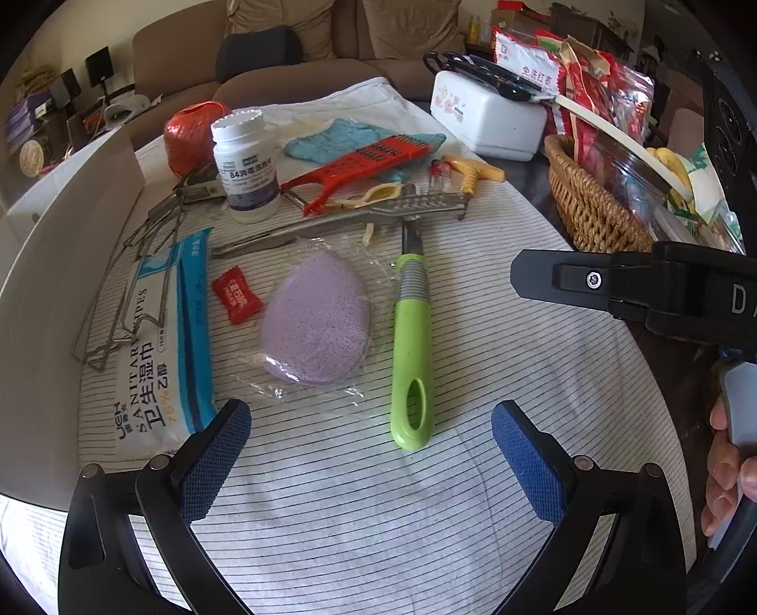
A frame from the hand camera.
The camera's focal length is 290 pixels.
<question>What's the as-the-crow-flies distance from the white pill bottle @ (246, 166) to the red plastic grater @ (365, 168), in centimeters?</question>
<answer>10.7</answer>
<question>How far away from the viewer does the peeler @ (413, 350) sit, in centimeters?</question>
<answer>15.5</answer>
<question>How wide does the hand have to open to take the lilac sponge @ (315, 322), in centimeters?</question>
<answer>6.2</answer>
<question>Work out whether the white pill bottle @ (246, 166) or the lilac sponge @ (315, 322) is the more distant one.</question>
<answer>white pill bottle</answer>
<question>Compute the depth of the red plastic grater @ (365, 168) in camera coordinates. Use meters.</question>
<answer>0.243</answer>
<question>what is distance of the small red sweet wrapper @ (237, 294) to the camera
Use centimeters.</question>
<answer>18.2</answer>
